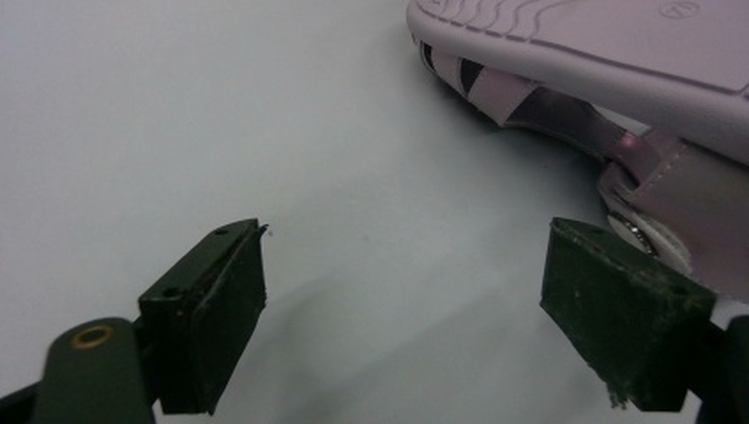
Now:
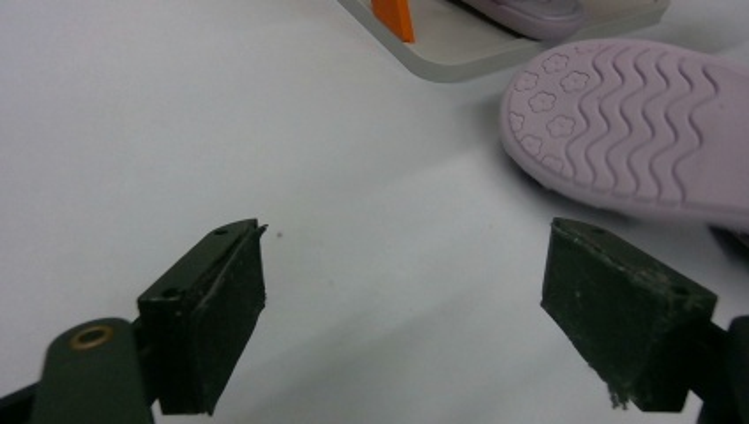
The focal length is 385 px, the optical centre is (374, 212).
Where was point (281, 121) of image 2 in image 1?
[300, 66]
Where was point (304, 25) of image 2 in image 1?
out of view
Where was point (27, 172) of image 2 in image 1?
[33, 136]
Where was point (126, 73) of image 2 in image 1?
[129, 25]
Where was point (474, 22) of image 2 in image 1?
out of view
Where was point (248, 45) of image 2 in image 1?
out of view
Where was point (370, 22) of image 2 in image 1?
out of view
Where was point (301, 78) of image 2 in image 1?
[318, 18]
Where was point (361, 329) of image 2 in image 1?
[403, 290]
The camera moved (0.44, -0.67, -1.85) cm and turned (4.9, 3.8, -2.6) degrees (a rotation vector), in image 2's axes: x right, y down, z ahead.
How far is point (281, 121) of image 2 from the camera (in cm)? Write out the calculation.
Same point in image 1: (300, 66)
Lens distortion: small
With the camera's turn undone = (300, 66) rotated by (-4.9, -3.8, 2.6) degrees = (282, 97)
Parallax in y = 97 − 121 = -24 px
Pixels from centre = 97 − 212 = -115 px
Depth = (focal length × move down − pixels from centre × move ahead) ÷ parallax = (385 × (-0.67) − (-115) × (-1.85)) ÷ (-24) = (-257.95 − 212.75) ÷ (-24) = -470.7 ÷ (-24) = 19.6 cm
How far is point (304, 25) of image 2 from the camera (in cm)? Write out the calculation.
Same point in image 1: out of view, so can't triangulate
Depth ≈ 25.5 cm
